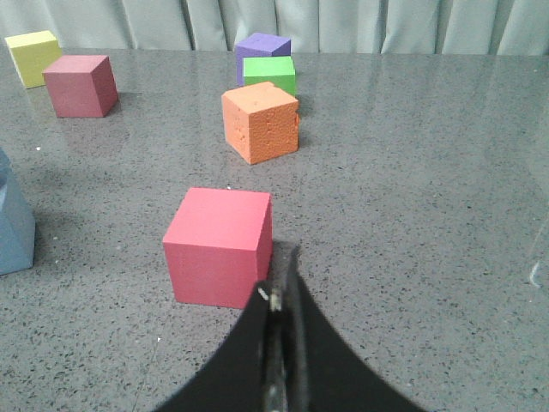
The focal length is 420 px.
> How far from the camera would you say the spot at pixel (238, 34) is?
0.729 m
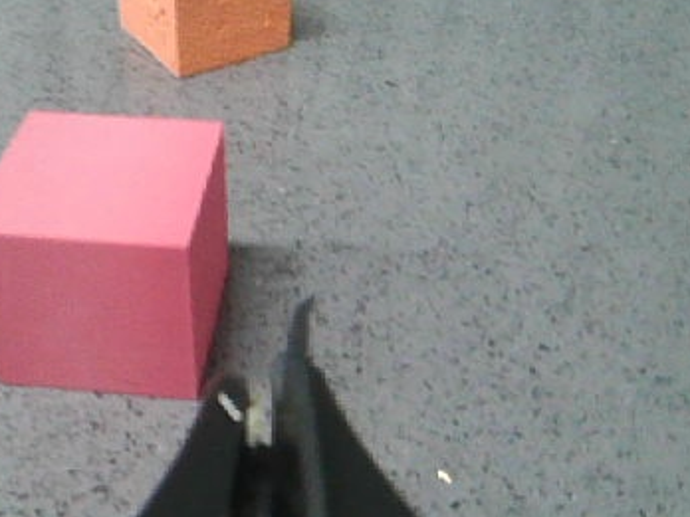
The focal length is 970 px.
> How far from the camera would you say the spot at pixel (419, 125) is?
0.405 m
